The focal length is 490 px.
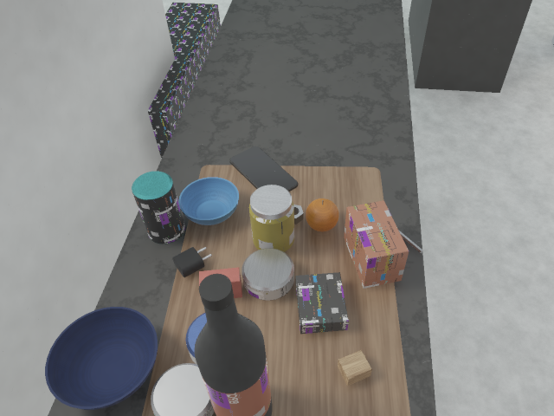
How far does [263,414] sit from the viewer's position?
0.619 metres

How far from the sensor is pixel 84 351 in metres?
0.727

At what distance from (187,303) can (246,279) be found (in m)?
0.104

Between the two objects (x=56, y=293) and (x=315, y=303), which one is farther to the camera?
(x=56, y=293)

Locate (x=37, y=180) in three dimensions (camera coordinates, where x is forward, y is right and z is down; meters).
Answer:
(1.060, -0.508, -0.058)

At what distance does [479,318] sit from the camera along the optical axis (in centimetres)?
151.2

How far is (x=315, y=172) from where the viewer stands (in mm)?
982

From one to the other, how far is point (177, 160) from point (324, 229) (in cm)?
36.4

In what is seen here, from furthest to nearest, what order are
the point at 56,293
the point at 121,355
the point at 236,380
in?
1. the point at 56,293
2. the point at 121,355
3. the point at 236,380

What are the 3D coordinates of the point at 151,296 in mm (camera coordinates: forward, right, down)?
(800, -204, 144)

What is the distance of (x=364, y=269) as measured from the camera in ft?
2.496

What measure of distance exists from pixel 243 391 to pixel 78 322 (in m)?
0.313

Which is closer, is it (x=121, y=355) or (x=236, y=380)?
(x=236, y=380)

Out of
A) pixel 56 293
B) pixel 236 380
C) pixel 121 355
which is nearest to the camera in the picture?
pixel 236 380

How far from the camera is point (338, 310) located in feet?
2.409

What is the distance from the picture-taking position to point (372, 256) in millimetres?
735

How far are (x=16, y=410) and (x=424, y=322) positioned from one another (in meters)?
0.866

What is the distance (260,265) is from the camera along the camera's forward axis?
2.588ft

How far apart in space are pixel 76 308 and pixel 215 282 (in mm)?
941

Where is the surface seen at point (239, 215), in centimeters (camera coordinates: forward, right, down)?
(91.2, -7.0, 1.4)

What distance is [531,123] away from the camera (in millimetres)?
2161

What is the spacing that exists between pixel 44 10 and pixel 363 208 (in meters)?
0.788
